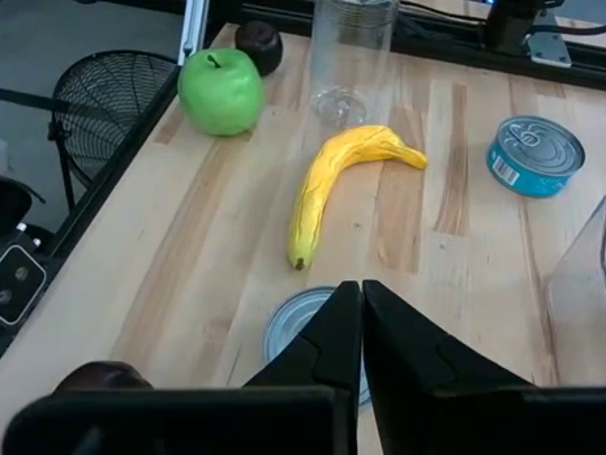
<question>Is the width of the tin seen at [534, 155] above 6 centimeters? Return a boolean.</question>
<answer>True</answer>
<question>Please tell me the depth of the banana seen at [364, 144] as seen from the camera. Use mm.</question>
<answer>I'd say 395 millimeters.</answer>
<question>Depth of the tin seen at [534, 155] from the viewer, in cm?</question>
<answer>It's about 40.2 centimeters away.</answer>
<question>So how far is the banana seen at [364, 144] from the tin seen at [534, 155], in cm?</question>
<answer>Approximately 16.4 centimeters.</answer>
